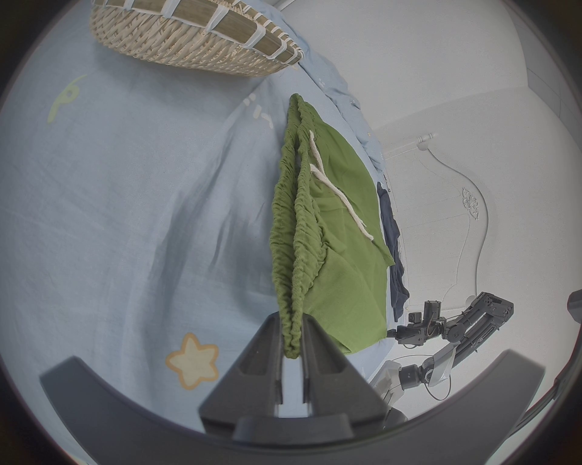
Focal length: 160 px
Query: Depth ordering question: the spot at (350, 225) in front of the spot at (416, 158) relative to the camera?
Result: Yep
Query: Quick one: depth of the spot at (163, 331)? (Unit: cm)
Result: About 6.5 centimetres
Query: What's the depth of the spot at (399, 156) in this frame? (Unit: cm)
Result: About 108.6 centimetres
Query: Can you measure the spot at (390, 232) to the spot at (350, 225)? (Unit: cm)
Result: About 53.2 centimetres
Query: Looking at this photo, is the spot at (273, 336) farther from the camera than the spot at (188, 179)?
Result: Nope
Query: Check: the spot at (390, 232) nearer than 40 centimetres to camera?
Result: Nope
